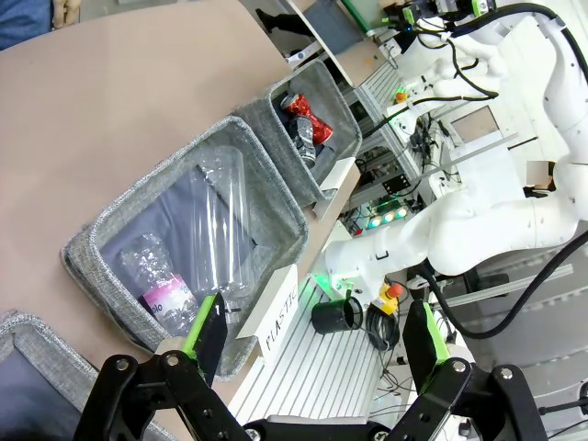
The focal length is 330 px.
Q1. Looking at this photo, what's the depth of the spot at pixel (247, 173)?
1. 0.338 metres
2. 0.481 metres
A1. 2. 0.481 metres

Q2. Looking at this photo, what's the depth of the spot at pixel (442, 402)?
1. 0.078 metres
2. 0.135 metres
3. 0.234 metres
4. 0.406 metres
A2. 1. 0.078 metres

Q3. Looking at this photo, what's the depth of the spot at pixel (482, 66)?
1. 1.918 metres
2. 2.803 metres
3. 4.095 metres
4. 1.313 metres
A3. 4. 1.313 metres

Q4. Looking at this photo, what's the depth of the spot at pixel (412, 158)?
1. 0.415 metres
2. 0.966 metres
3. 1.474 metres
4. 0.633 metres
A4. 3. 1.474 metres

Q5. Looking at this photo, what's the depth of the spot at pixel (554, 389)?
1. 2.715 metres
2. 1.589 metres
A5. 2. 1.589 metres

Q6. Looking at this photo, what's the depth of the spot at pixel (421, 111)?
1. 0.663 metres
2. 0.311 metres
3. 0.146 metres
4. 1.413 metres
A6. 4. 1.413 metres

